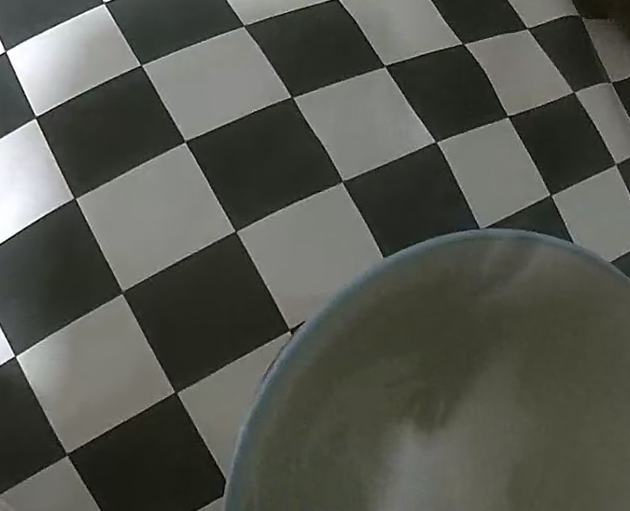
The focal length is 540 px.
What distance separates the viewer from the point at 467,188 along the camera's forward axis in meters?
0.201

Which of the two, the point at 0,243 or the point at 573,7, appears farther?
the point at 573,7

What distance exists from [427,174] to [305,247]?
57 millimetres

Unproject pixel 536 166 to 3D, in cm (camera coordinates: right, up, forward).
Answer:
(9.4, 4.2, 21.2)

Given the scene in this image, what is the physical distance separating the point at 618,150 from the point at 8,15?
274 mm

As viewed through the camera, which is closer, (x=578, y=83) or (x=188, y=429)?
(x=188, y=429)

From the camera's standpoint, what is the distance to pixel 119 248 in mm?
166

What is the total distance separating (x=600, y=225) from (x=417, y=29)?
0.378ft

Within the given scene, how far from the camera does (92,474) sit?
15.0 cm

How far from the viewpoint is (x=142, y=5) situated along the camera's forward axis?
0.608 feet

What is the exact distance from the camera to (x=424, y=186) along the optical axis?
0.643 feet

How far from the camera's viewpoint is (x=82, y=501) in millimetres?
147

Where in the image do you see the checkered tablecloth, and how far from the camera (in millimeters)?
[136,151], 174 millimeters

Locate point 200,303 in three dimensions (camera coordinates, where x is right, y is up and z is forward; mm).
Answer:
(-37, -15, 169)

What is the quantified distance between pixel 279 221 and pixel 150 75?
0.073 m

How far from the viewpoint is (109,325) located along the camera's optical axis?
161mm

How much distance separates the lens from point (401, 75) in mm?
204
